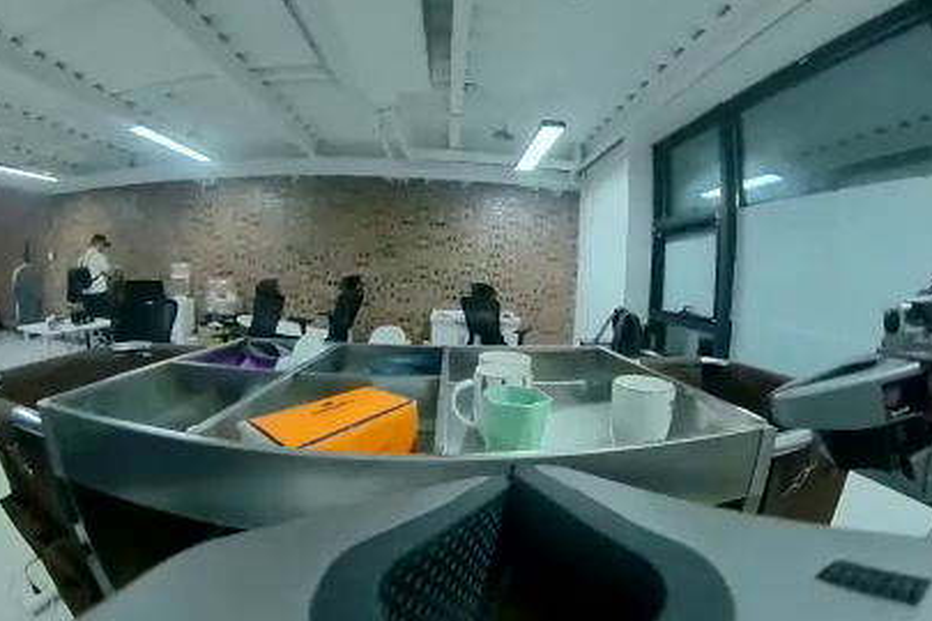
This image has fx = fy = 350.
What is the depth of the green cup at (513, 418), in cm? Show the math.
Actual span ≈ 6.3 cm
Endpoints: (484, 416), (546, 421)
Span in the image = √((546 - 484)² + (421 - 416)²) = 62 px
Depth = focal length × actual span / span in the image = 350 × 6.3 / 62 = 35.6 cm
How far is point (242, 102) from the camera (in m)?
2.481
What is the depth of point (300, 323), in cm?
289.5
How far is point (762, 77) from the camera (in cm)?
184.2
